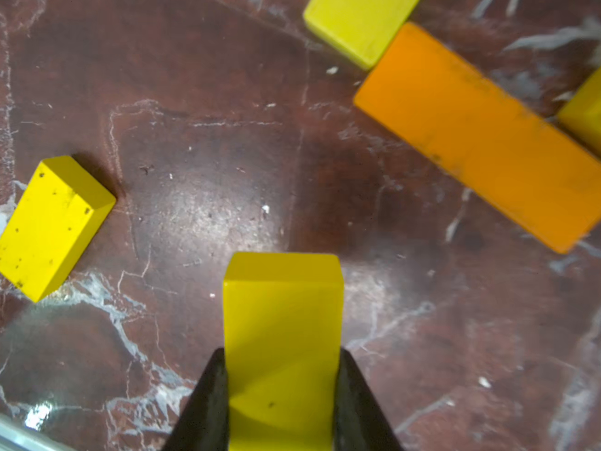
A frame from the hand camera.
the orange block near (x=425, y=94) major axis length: 8.7 centimetres
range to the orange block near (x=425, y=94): 10.2 centimetres
